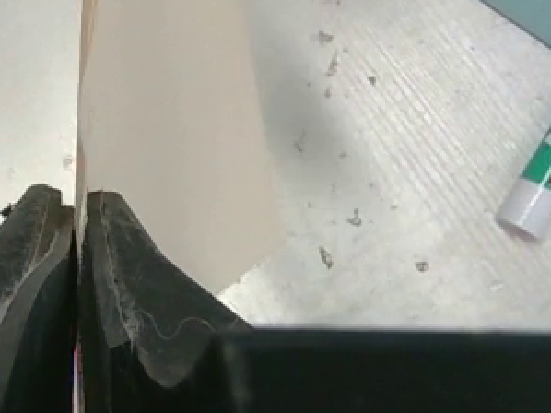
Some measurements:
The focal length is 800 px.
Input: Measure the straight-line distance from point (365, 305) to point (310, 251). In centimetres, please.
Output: 3.6 centimeters
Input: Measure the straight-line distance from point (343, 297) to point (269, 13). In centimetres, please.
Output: 15.3 centimeters
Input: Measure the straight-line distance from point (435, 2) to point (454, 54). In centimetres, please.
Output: 2.8 centimeters
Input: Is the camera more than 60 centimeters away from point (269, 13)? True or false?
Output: false
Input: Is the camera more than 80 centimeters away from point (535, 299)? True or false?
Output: false
